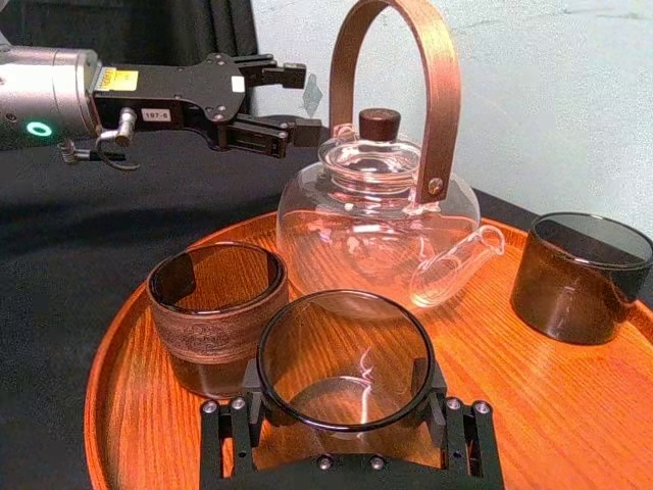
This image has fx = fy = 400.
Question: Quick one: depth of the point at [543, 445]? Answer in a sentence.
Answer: The depth is 19.1 cm.

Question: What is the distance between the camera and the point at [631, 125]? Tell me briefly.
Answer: Around 33.8 cm.

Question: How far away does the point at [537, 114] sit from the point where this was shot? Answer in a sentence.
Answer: It's about 40.5 cm away.

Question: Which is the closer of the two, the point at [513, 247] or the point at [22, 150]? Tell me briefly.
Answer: the point at [513, 247]

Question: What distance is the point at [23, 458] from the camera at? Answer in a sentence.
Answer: It's 19.0 cm away.

